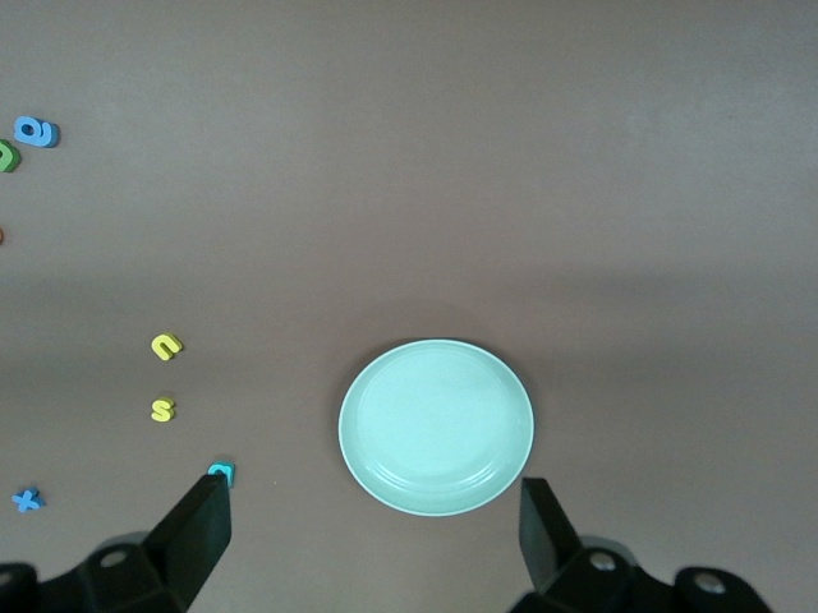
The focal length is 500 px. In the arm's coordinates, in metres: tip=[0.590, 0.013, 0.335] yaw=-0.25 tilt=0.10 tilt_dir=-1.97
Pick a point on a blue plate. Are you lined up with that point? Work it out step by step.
Blue plate: at (436, 424)
Where the gripper would land: (402, 295)
Offset right in the image ≈ 0.033 m
Offset up in the image ≈ -0.139 m
Image right, in the arm's axes = (cos(yaw), sin(yaw)) = (cos(-0.25), sin(-0.25)) = (0.969, -0.247)
Image up, in the arm's axes = (-sin(yaw), cos(yaw)) = (0.247, 0.969)
Move = offset right × image right + offset up × image up = 0.033 × (0.969, -0.247) + (-0.139) × (0.247, 0.969) = (-0.002, -0.143) m
New position = tip + move = (0.590, 0.013) + (-0.002, -0.143) = (0.588, -0.130) m
Length of the move = √((-0.002)² + (-0.143)²) = 0.143 m
Lined up (within 0.02 m)? 0.143 ≥ 0.02, so no
